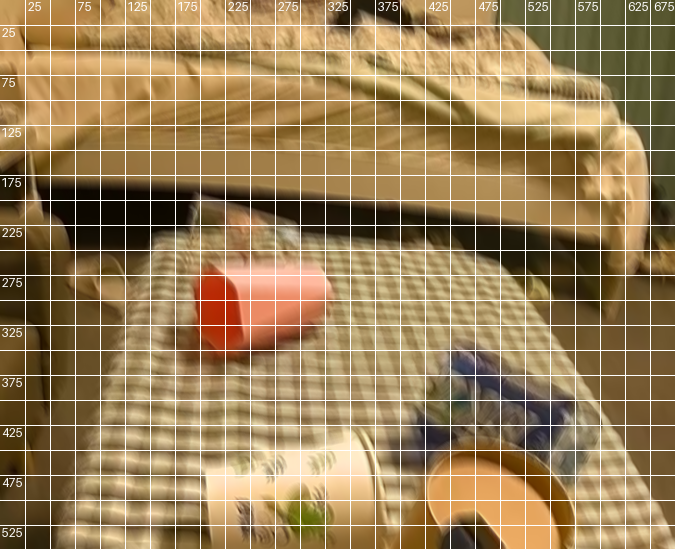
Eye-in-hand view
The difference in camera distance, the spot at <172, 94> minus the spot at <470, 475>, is 116 centimeters.
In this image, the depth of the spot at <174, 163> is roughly 146 centimeters.
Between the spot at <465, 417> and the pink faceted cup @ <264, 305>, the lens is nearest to the spot at <465, 417>.
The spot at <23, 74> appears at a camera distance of 133 centimeters.
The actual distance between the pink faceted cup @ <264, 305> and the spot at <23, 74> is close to 135 centimeters.
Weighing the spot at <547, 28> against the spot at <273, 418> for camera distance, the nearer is the spot at <273, 418>.
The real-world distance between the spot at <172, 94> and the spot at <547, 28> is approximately 238 centimeters.
